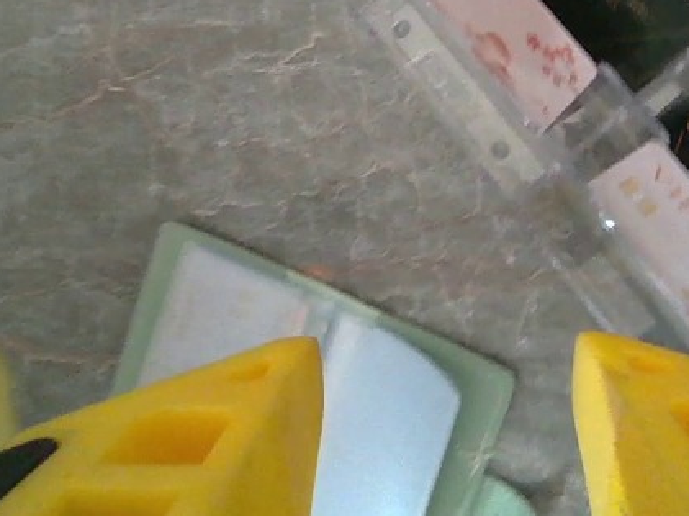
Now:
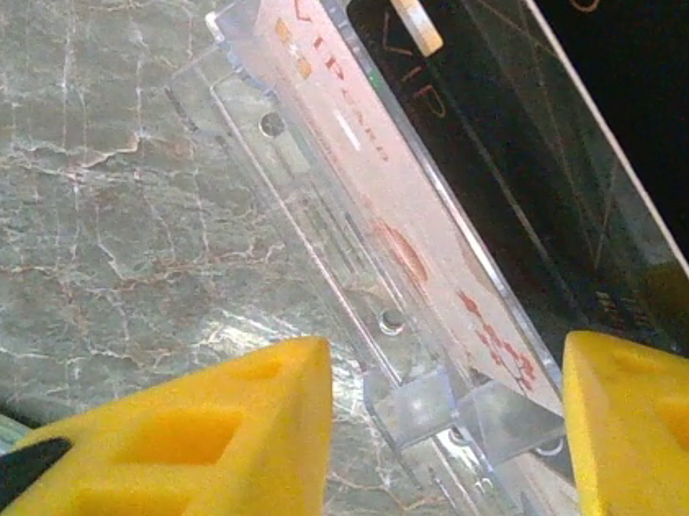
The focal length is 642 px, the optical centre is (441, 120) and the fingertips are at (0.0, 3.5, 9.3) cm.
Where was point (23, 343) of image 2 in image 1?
[248, 195]
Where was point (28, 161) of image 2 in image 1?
[245, 67]
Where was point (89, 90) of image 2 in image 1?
[281, 12]
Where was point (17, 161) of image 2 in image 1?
[238, 68]
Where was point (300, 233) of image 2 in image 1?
[426, 81]
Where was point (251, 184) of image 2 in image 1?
[390, 54]
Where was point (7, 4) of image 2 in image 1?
out of view
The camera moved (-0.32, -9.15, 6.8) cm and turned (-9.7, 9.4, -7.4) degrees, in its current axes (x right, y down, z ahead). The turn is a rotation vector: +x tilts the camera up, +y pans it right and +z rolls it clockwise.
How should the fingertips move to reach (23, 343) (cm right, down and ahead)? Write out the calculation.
Match in image 1: (248, 195)
Lens distortion: small
Without the rotation = (248, 195) rotated by (9.7, -9.4, 7.4) degrees = (125, 53)
Parallax in y = 53 - 343 = -290 px
Pixels from centre = 53 - 120 = -67 px
Depth = (focal length * move down - pixels from centre * move ahead) / parallax = (642 * (-9.15) - (-67) * 6.8) / (-290) = (-5874.3 - (-455.6)) / (-290) = -5418.7 / (-290) = 18.7 cm
Right of the camera: about -12.3 cm
Down from the camera: about 6.6 cm
From the fingertips = (right, down, depth) - fingertips = (-12.3, 6.6, 18.7) - (0.0, 3.5, 9.3) = (-12.3, 3.1, 9.4) cm
Between the fingers? no
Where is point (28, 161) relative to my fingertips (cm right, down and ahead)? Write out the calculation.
Match in image 1: (245, 67)
Lens distortion: small
Without the rotation = (245, 67) rotated by (9.7, -9.4, 7.4) degrees = (131, -88)
Parallax in y = -88 - 161 = -249 px
Pixels from centre = -88 - 120 = -208 px
Depth = (focal length * move down - pixels from centre * move ahead) / parallax = (642 * (-9.15) - (-208) * 6.8) / (-249) = (-5874.3 - (-1414.4)) / (-249) = -4459.9 / (-249) = 17.9 cm
Right of the camera: about -11.7 cm
Down from the camera: about 1.1 cm
From the fingertips = (right, down, depth) - fingertips = (-11.7, 1.1, 17.9) - (0.0, 3.5, 9.3) = (-11.7, -2.4, 8.6) cm
Between the fingers? no
